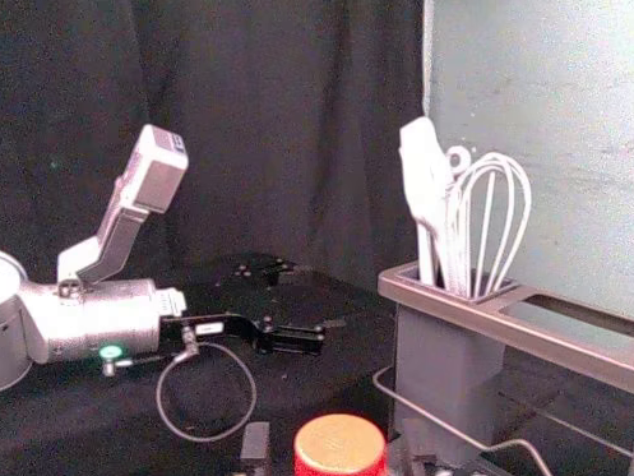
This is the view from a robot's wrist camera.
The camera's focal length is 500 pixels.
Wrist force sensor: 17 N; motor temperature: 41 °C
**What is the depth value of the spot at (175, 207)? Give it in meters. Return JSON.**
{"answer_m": 0.822}

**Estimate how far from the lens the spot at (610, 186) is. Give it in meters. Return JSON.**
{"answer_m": 0.747}

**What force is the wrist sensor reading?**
The wrist force sensor reads 17 N.

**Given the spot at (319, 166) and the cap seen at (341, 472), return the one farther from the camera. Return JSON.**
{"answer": "spot at (319, 166)"}

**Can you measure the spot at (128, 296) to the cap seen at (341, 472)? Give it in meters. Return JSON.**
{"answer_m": 0.280}

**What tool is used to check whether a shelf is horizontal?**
A spirit level

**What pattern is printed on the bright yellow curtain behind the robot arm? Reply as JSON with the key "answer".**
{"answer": "The curtain behind the robot arm is not bright yellow; it is black or very dark, with no printed pattern visible."}

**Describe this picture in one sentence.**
A silver robot arm with a black gripper and a looped cable stands in front of dark curtains, with white kitchen utensils in a grey holder on the right and a round red and orange lid at the bottom.

